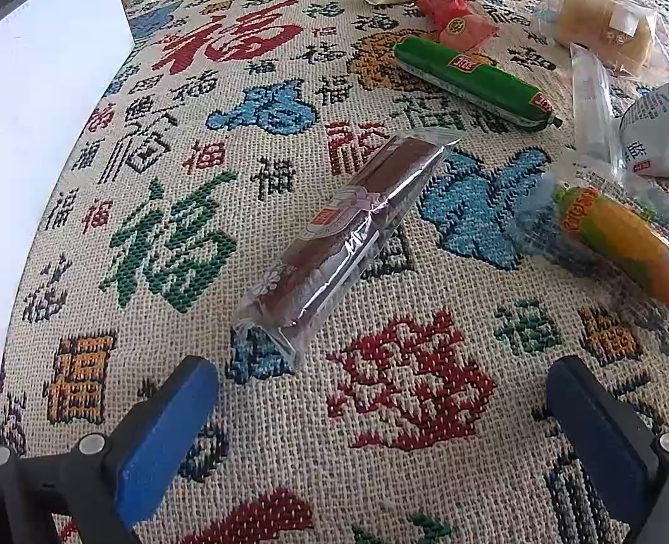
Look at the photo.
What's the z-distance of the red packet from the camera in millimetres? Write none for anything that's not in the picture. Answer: 190
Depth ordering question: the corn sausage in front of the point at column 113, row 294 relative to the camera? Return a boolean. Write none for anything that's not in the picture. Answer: True
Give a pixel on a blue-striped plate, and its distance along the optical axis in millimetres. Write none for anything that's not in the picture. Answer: none
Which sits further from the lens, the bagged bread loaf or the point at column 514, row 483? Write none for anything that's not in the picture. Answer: bagged bread loaf
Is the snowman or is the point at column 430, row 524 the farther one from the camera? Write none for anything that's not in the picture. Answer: none
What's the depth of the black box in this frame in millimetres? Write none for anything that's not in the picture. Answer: none
